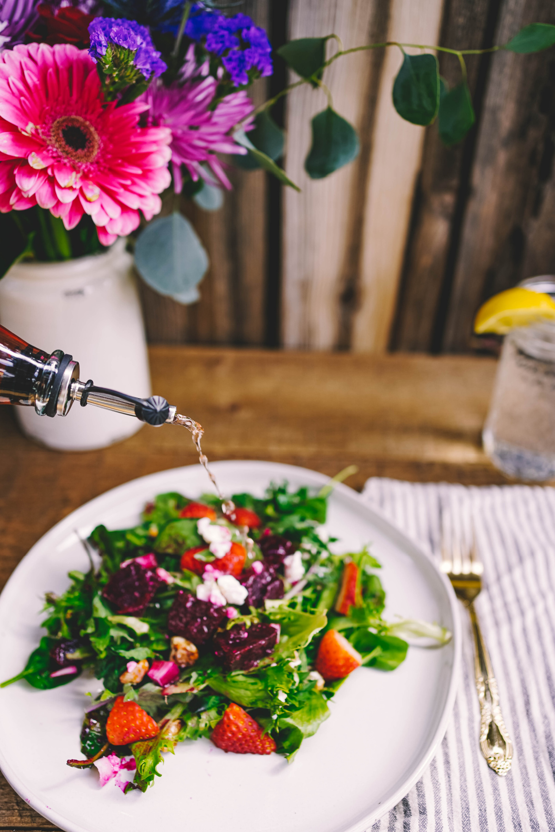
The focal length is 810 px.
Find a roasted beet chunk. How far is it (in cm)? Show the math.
Pixel: (244, 645)
Opposite edges: (215, 657), (277, 633)
Size in pixels = √((277 − 215)² + (657 − 633)²) = 66 px
Physical size ≈ 3.4 cm
Depth = focal length × physical size / size in pixels = 810 × 3.4 / 66 = 41.7 cm
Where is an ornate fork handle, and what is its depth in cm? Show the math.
Pixel: (490, 706)
Opposite edges: (471, 603), (502, 776)
Size in pixels = √((502 − 471)² + (776 − 603)²) = 176 px
Physical size ≈ 9.1 cm
Depth = focal length × physical size / size in pixels = 810 × 9.1 / 176 = 41.9 cm
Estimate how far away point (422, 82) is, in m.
0.454
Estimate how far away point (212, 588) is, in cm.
43.2
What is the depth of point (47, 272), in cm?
49.6
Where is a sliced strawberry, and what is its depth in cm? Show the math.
Pixel: (241, 733)
Opposite edges: (218, 722), (274, 749)
Size in pixels = √((274 − 218)² + (749 − 722)²) = 62 px
Physical size ≈ 3.1 cm
Depth = focal length × physical size / size in pixels = 810 × 3.1 / 62 = 40.5 cm
